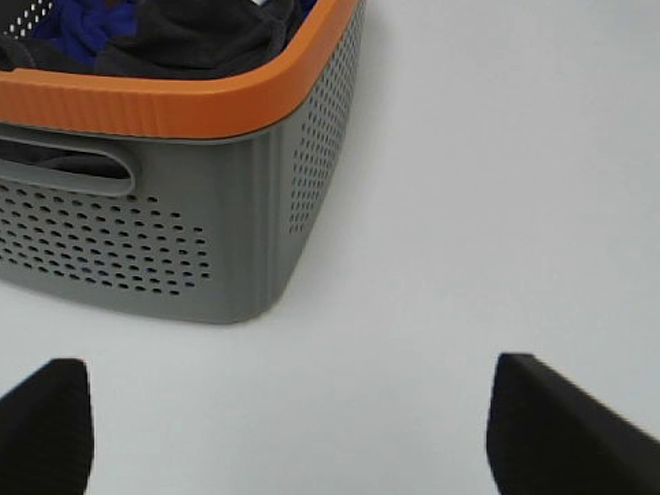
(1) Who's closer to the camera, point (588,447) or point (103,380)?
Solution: point (588,447)
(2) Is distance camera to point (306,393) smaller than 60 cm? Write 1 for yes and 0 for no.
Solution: 1
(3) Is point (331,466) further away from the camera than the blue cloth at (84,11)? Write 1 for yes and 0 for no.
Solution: 0
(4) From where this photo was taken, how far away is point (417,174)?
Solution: ~51.8 cm
